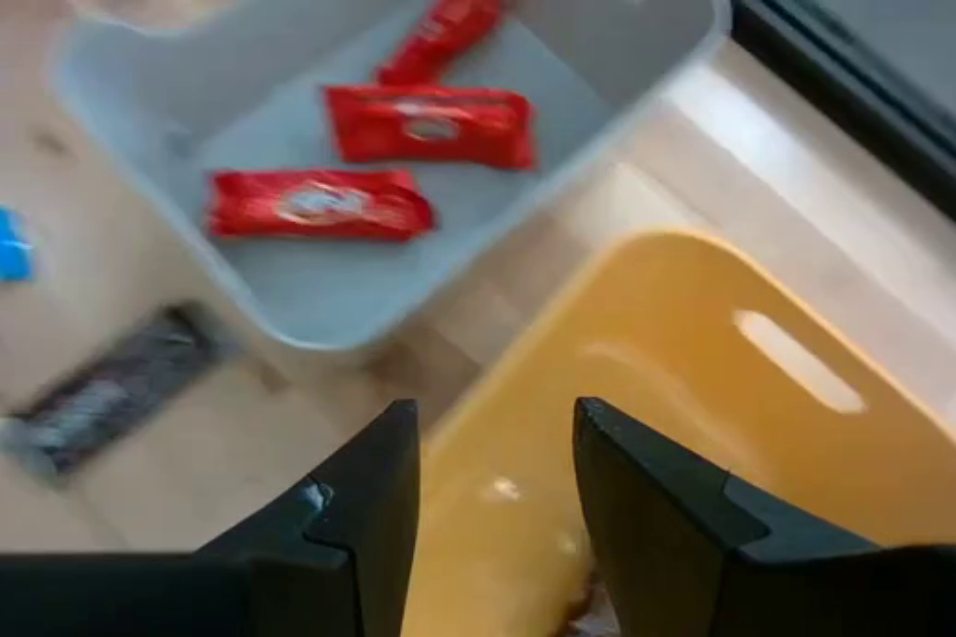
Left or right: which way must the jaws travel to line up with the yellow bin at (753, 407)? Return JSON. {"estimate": "right"}
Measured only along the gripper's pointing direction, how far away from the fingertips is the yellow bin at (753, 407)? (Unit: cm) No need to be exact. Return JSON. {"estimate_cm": 10}
